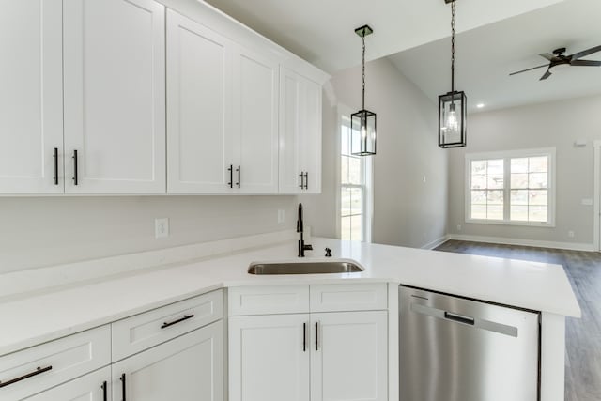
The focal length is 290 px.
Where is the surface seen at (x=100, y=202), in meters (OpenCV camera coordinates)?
(-1.04, 0.01, 1.51)

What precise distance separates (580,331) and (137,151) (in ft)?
13.2

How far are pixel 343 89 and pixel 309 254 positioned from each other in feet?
6.96

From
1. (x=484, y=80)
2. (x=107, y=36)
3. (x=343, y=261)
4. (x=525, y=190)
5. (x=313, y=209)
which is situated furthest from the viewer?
(x=525, y=190)

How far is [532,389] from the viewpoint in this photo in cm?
124

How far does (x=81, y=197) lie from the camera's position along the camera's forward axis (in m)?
1.45

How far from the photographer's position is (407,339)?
1.56 m

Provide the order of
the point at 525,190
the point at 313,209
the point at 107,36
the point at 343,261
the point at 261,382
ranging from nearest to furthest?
the point at 107,36
the point at 261,382
the point at 343,261
the point at 313,209
the point at 525,190

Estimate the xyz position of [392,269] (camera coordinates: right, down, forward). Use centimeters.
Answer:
(53, 40, 167)

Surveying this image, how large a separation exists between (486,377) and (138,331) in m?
1.55

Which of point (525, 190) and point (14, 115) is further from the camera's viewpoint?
point (525, 190)

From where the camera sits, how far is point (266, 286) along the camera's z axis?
1.50m

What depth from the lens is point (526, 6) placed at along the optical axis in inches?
74.7

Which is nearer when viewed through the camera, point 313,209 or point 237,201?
point 237,201

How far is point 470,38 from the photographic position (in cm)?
389

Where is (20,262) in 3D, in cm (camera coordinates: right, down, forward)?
(-123, 27, 126)

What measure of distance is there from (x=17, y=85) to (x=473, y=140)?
29.2 feet

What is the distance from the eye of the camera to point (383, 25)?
2.14 meters

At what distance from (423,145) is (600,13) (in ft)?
10.0

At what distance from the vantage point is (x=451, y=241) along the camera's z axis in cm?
771

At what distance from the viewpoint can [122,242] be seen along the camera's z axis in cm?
159

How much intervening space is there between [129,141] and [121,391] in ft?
3.39

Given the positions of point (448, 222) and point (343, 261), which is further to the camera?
point (448, 222)
